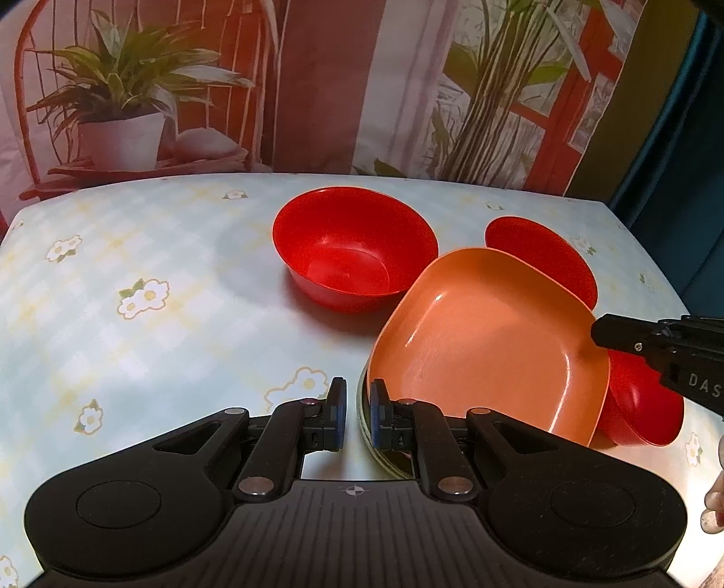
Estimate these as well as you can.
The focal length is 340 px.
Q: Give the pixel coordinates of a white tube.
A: I can't find the white tube in this picture.
Q: Point to a plate.
A: (489, 344)
